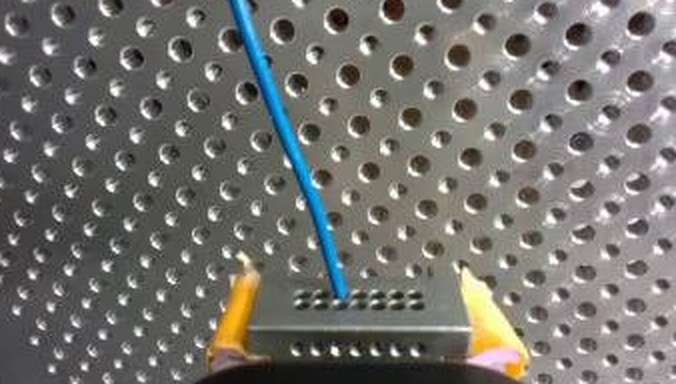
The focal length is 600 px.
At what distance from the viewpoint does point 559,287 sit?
25.7 centimetres

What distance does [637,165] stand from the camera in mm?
226

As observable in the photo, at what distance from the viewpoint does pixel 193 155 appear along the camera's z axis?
0.819 ft

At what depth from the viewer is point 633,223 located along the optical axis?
0.245 metres

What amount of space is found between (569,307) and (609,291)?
0.059 feet

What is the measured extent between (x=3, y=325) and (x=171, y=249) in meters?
0.113

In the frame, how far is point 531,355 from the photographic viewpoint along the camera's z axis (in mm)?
278

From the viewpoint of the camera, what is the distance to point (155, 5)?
0.728 ft

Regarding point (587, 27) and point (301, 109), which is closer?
point (587, 27)

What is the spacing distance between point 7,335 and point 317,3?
0.789 feet

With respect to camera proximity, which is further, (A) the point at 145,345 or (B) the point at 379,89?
(A) the point at 145,345

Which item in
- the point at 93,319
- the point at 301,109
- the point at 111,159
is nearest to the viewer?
the point at 301,109

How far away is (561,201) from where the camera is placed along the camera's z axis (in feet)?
0.779

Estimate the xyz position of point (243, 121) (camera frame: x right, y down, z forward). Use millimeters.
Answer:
(-37, -28, 240)

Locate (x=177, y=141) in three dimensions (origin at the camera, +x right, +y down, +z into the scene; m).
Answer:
(-0.065, -0.021, 0.248)

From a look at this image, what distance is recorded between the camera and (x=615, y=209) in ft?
0.782

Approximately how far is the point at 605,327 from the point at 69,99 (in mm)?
248

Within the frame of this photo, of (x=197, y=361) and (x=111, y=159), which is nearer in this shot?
(x=111, y=159)

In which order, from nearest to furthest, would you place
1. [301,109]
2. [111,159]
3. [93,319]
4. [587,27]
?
[587,27], [301,109], [111,159], [93,319]

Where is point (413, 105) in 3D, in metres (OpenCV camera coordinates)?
(0.028, -0.033, 0.227)

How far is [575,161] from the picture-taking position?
228mm

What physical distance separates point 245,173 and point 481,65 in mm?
103

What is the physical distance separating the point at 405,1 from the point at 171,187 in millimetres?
124
